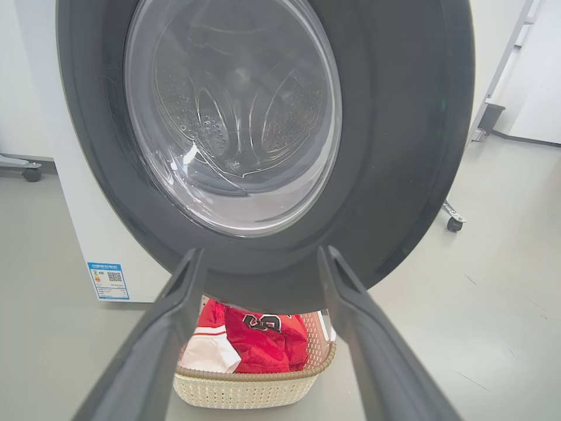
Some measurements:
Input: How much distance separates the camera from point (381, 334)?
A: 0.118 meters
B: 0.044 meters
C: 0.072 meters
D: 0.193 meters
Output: C
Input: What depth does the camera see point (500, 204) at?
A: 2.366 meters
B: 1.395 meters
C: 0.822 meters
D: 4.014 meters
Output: B
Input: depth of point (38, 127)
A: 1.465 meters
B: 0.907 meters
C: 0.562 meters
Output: B
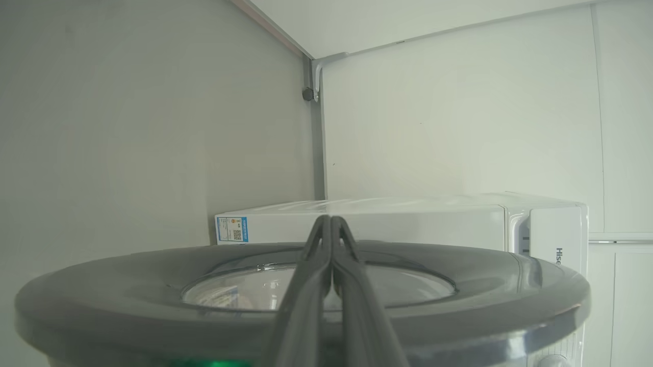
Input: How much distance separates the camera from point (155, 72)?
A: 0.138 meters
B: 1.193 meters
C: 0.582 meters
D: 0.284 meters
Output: C
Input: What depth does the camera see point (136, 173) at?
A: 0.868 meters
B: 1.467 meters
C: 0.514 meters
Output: C
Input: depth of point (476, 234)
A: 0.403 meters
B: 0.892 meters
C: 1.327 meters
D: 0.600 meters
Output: A
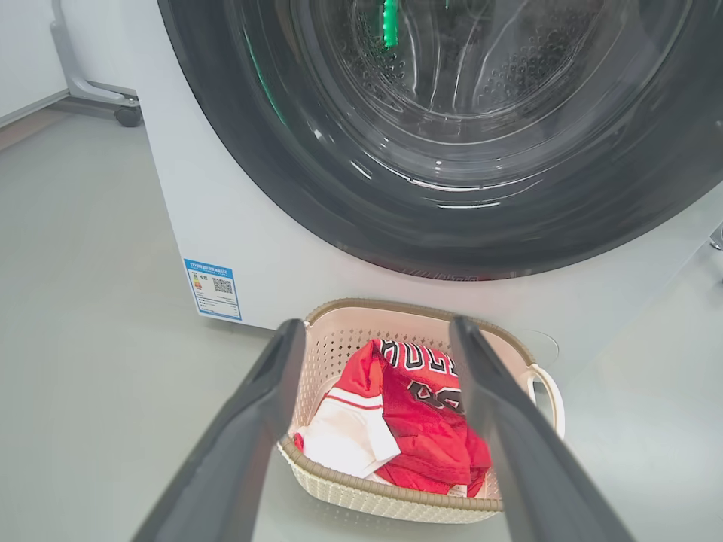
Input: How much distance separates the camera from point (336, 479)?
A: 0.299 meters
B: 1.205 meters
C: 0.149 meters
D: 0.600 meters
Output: A
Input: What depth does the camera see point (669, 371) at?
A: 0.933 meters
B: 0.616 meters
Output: B
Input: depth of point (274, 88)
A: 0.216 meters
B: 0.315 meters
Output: B
